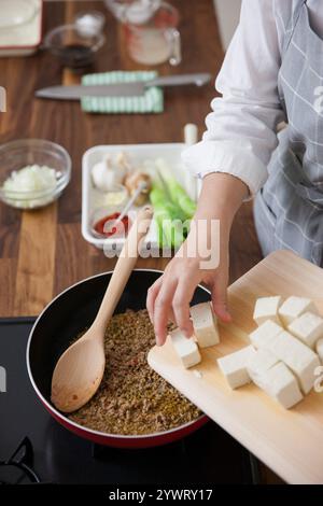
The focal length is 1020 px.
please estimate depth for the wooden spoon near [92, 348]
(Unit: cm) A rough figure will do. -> From the lens, the wooden spoon near [92, 348] is about 127 cm away.
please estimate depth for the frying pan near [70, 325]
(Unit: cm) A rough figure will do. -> From the lens, the frying pan near [70, 325] is about 134 cm away.
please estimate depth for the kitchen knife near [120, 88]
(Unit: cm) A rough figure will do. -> From the lens, the kitchen knife near [120, 88] is about 169 cm away.
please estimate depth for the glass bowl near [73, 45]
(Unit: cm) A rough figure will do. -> From the lens, the glass bowl near [73, 45] is about 178 cm away.
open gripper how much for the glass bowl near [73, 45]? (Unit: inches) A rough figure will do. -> The glass bowl near [73, 45] measures 4 in across.
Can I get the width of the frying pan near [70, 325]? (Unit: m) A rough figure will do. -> The real width of the frying pan near [70, 325] is roughly 0.25 m.
